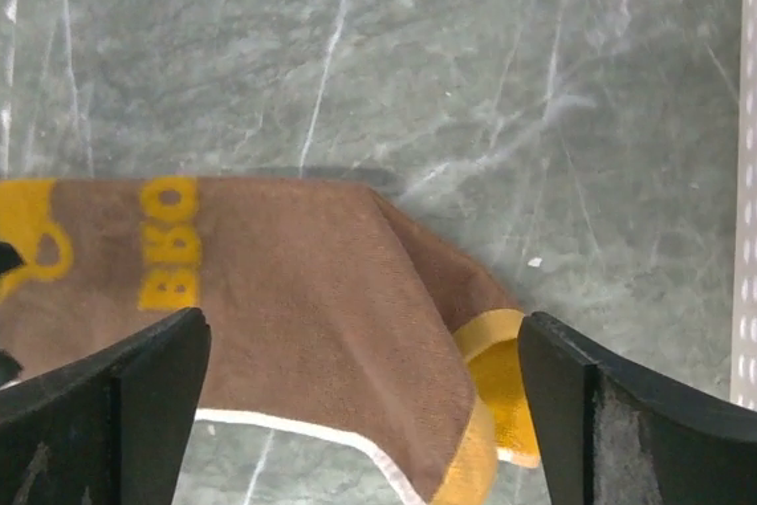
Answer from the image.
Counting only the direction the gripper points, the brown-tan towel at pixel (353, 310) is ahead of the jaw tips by 6.9 centimeters.
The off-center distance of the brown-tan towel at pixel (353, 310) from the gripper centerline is 1.0 centimeters to the left.
